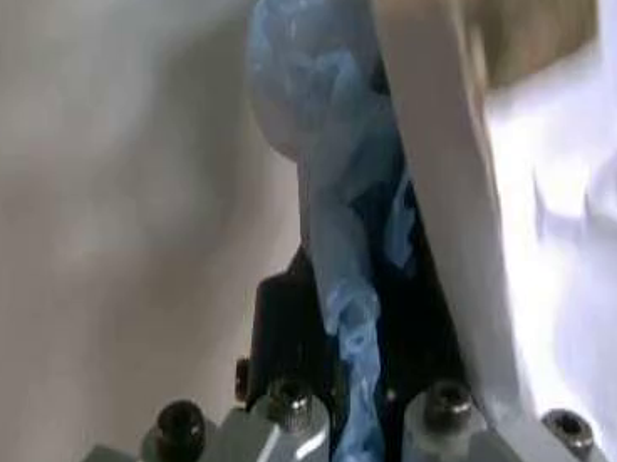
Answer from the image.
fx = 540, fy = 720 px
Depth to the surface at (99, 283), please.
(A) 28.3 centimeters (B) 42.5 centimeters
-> A
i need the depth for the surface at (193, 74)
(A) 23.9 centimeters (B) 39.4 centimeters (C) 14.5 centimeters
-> A
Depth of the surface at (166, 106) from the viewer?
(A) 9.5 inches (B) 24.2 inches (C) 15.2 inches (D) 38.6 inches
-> A
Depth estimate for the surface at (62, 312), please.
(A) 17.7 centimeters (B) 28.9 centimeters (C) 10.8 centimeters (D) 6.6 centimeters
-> B
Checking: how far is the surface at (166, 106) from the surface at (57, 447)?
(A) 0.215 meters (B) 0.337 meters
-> A
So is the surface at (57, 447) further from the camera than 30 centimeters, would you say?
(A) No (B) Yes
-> B
